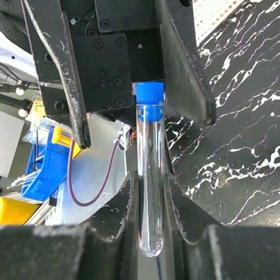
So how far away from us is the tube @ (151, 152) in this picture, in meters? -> 0.121 m
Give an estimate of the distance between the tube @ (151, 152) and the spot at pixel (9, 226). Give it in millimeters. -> 89 mm
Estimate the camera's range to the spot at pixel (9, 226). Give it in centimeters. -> 3.5 cm
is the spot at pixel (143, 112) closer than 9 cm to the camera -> no
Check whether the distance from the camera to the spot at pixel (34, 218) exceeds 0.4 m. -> yes
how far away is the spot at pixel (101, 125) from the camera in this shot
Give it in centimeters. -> 84.5 cm
